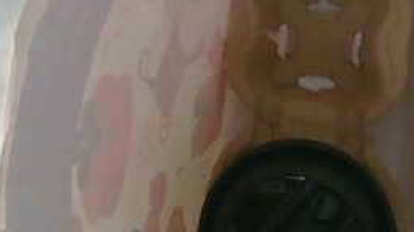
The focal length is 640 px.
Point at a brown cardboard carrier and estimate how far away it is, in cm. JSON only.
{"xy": [322, 33], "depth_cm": 41.2}
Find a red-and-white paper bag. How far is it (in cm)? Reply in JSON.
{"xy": [114, 122], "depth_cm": 23.6}
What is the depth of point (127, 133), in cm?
25.1
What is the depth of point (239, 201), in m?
0.28
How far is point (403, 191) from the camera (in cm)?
35.6
